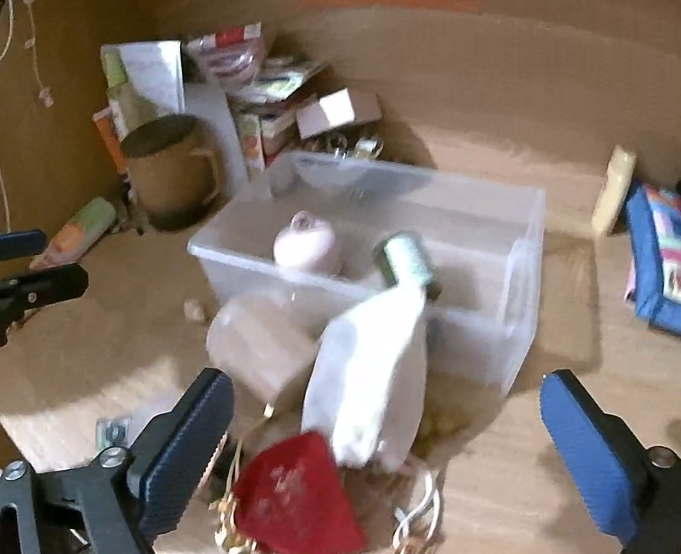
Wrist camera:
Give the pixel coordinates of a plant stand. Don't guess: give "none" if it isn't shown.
none
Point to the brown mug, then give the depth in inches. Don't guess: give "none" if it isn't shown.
<172, 172>, 15 inches
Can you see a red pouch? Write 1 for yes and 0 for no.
1
